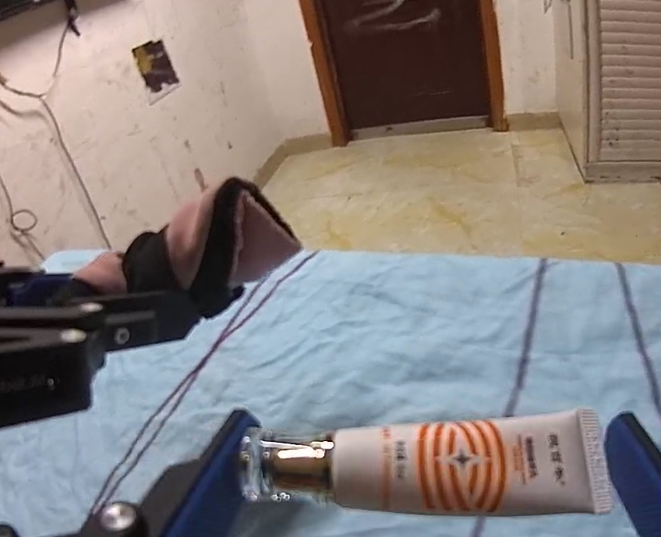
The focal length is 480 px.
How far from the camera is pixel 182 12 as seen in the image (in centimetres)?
170.9

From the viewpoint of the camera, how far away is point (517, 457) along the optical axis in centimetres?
9.7

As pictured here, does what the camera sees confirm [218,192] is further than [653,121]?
No

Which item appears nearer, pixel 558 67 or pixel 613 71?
pixel 613 71

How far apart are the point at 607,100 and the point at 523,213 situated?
0.537m

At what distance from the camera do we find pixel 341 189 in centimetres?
209.4

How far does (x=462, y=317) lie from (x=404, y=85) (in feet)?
7.470

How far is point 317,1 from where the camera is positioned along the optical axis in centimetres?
209.9

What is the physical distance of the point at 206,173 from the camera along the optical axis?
1.924 meters

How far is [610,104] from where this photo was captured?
1449 millimetres

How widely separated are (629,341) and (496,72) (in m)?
2.198

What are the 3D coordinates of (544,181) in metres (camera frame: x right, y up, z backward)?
(0.831, 0.354, -1.742)

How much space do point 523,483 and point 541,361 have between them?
0.366 feet

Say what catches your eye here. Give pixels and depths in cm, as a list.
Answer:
- white-orange tube (464, 468): 9.6 cm

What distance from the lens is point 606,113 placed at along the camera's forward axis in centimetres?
147.2

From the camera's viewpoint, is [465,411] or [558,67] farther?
[558,67]

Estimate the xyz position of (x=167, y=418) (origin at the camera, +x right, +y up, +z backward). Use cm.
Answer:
(-8.8, -7.5, -23.4)

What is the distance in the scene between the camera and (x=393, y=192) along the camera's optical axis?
195.5cm
